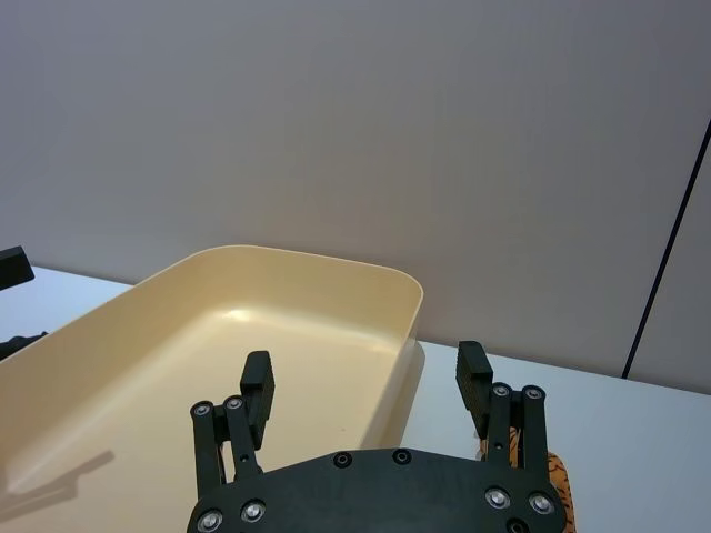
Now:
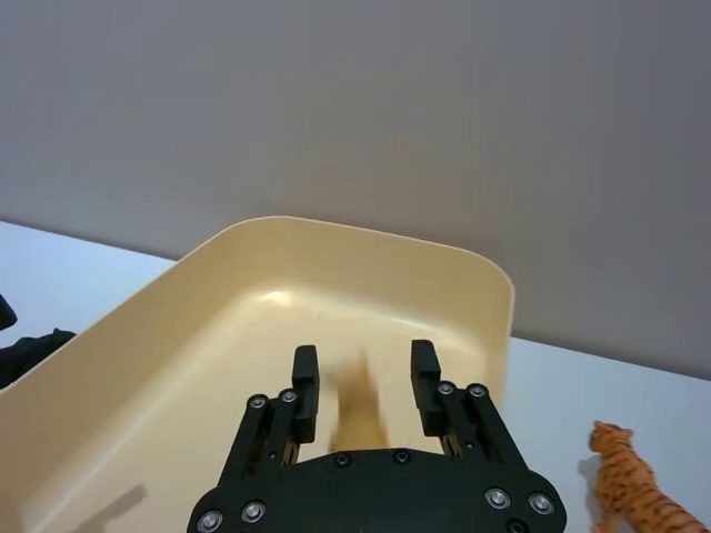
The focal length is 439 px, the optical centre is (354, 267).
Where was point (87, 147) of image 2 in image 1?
[80, 189]
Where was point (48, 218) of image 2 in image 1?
[36, 254]
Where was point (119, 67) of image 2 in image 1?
[114, 124]
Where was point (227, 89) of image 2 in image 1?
[201, 142]
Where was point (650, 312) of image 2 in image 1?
[537, 316]
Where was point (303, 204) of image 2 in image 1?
[262, 235]
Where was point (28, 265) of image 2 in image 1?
[15, 293]
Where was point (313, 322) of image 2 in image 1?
[268, 334]
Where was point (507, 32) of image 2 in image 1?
[406, 102]
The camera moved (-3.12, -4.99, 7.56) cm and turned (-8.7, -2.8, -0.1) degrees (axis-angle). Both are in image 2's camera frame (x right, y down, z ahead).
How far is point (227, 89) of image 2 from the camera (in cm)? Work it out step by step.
Same point in image 1: (201, 142)
Lens distortion: small
Without the rotation = (201, 142) rotated by (8.7, 2.8, 0.1) degrees = (217, 69)
Shift in y = 69 - 89 = -20 px
Pixels from centre = 69 - 267 = -198 px
Depth = (focal length * move down - pixels from centre * move ahead) / shift = (439 * (-4.99) - (-198) * 7.56) / (-20) = (-2190.61 - (-1496.88)) / (-20) = -693.73 / (-20) = 34.7 cm
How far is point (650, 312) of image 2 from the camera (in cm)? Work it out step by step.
Same point in image 1: (537, 316)
Lens distortion: small
Without the rotation = (537, 316) rotated by (8.7, 2.8, 0.1) degrees = (562, 250)
Shift in x = 562 - 650 = -88 px
Pixels from centre = 562 - 354 = 208 px
Depth = (focal length * move right - pixels from centre * move ahead) / shift = (439 * (-3.12) - 208 * 7.56) / (-88) = (-1369.68 - 1572.48) / (-88) = -2942.16 / (-88) = 33.4 cm
